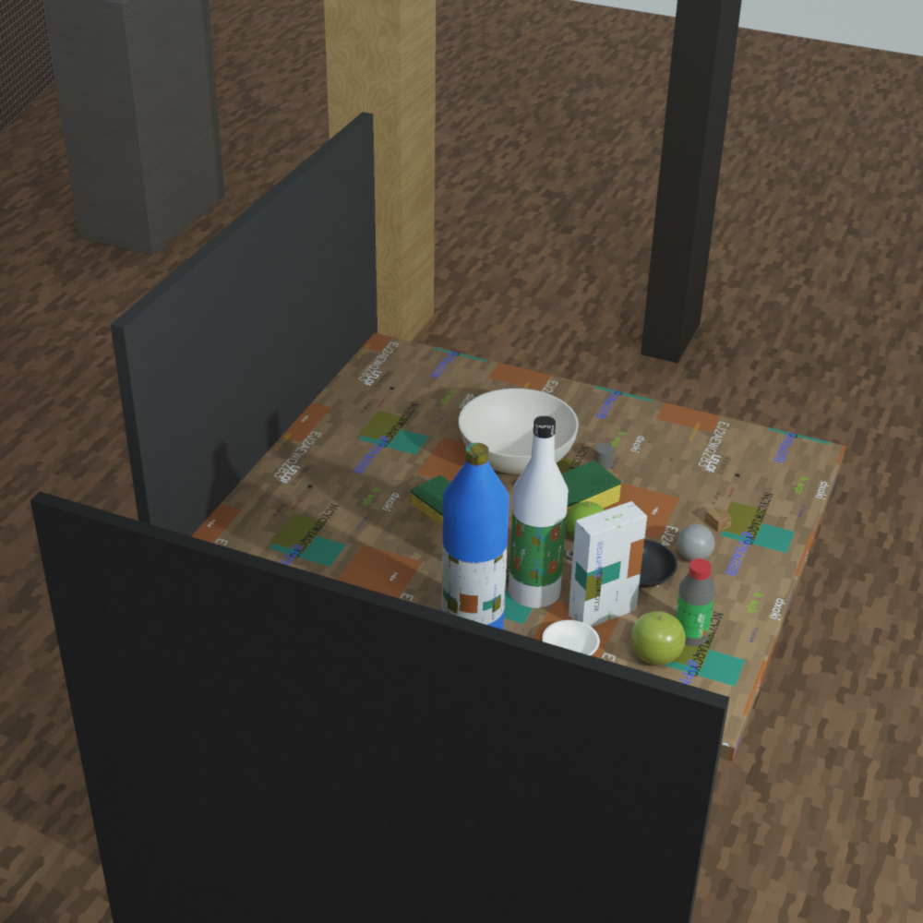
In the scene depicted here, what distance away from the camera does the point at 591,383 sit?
13.590ft

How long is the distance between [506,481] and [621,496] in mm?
186

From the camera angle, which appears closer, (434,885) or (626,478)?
(434,885)

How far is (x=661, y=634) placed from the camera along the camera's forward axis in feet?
6.674

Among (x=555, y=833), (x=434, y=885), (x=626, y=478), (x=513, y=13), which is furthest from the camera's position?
(x=513, y=13)

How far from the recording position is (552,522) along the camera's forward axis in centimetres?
207.8

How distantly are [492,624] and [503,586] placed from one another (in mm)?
59

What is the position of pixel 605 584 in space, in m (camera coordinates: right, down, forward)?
(0.202, 0.173, 2.099)

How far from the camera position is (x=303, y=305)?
8.046 ft

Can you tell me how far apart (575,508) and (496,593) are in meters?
0.271

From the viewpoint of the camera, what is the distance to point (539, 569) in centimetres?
212.4

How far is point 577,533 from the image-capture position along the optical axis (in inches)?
81.03

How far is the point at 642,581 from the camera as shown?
87.01 inches

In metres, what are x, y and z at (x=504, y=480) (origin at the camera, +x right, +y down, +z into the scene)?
(0.069, 0.030, 2.410)

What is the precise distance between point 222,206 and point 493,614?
3.185 metres

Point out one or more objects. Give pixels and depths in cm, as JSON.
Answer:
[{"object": "bottle", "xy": [475, 541], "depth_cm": 198.4}, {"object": "block", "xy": [718, 519], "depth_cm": 230.5}]

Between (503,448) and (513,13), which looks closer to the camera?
(503,448)

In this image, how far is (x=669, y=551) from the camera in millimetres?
2234
